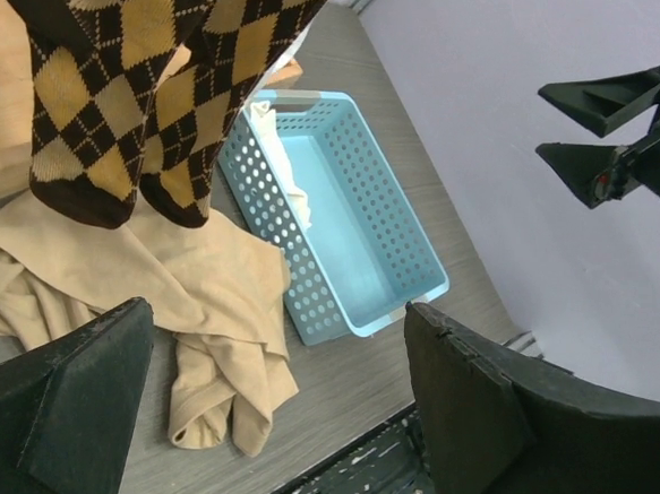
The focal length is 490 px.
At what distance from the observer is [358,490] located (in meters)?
0.51

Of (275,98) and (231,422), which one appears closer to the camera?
(231,422)

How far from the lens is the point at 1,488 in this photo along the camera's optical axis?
6.5 centimetres

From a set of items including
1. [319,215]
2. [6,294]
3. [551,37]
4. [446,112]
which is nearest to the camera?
[6,294]

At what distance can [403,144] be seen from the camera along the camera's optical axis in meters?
0.89

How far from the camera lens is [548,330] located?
0.87 m

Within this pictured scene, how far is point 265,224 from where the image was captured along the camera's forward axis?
0.54 m

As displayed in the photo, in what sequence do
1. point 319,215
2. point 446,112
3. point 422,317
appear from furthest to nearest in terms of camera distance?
point 446,112, point 319,215, point 422,317

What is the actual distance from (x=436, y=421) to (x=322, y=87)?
74.0 cm

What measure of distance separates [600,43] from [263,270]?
25.01 inches

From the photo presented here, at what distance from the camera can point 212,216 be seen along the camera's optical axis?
17.40 inches

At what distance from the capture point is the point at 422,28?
93.8 centimetres

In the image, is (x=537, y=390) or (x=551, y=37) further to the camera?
(x=551, y=37)

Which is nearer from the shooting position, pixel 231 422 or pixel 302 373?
pixel 231 422

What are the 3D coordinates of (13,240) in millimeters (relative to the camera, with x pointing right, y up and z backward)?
(-247, 5, -358)

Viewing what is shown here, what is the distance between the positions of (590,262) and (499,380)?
823mm

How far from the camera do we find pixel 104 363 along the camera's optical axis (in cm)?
10.3

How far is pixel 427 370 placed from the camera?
12.7 centimetres

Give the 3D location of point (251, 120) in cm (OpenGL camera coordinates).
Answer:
(-8.8, 14.1, -53.7)

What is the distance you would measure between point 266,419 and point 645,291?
0.64m

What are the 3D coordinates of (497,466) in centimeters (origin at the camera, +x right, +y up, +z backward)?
(2.9, -3.8, -8.7)

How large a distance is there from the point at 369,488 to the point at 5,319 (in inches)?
15.42

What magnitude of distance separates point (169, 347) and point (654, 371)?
0.73 metres
